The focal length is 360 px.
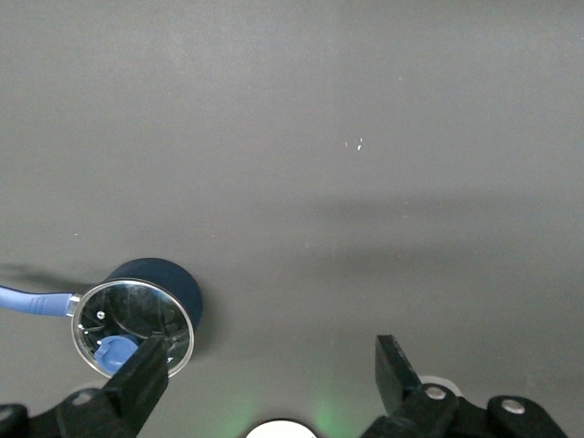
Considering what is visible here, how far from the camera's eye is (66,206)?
0.54 metres

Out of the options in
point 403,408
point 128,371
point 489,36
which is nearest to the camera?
point 403,408

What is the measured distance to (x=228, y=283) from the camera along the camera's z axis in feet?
1.89

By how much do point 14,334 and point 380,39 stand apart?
73.8cm

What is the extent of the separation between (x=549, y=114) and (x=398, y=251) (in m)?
0.28

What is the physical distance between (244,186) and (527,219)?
43.5 centimetres

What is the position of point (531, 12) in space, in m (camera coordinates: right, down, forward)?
(0.309, -0.266, 0.459)

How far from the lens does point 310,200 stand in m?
0.53

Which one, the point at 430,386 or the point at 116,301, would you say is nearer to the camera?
the point at 430,386

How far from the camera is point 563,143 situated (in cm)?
50.9

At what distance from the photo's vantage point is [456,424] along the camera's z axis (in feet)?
0.32

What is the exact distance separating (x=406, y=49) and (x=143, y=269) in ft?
1.58

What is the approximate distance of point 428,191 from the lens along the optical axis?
1.743ft

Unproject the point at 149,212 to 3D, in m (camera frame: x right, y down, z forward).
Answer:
(-0.215, -0.009, 0.540)

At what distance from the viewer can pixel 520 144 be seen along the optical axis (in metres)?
0.51

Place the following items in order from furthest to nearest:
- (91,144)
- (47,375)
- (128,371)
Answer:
1. (47,375)
2. (91,144)
3. (128,371)

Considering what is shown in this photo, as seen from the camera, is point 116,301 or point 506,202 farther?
point 506,202

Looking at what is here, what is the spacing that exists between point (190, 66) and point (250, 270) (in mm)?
306

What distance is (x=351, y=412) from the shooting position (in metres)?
0.66

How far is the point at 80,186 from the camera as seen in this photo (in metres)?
0.53

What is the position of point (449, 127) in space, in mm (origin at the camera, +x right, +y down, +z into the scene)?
(222, -130, 503)

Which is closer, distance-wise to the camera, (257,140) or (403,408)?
(403,408)

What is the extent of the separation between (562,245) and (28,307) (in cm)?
79.7
